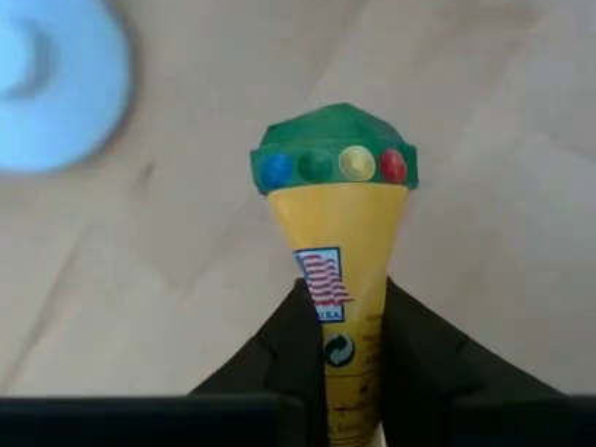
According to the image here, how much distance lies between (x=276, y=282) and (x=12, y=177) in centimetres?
11.4

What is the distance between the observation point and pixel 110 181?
6.81 inches

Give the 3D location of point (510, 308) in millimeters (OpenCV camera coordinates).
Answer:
(64, 26, 142)

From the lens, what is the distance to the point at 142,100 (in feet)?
0.557

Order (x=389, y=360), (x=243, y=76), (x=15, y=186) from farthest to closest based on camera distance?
1. (x=15, y=186)
2. (x=243, y=76)
3. (x=389, y=360)

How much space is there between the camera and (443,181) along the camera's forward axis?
146 mm

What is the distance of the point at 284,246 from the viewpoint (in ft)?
0.519

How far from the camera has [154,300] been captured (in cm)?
16.9

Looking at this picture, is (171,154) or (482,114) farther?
(171,154)

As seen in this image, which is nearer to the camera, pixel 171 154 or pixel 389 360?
pixel 389 360

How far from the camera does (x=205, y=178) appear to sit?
0.539 ft

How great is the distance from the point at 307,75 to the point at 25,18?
0.091 meters

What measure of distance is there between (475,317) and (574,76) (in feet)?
0.253

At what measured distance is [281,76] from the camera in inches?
6.21

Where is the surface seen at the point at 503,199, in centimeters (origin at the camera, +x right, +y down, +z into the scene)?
(6.2, -0.7, 14.2)

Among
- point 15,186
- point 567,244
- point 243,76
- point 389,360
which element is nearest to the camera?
point 389,360

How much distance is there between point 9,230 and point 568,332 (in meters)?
0.199

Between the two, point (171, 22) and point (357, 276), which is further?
point (171, 22)

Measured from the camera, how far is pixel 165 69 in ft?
0.549

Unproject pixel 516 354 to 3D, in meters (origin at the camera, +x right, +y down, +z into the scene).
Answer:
(0.065, 0.039, 0.142)

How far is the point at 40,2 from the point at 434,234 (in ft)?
0.487

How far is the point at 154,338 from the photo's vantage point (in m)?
0.169

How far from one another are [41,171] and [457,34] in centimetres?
15.7
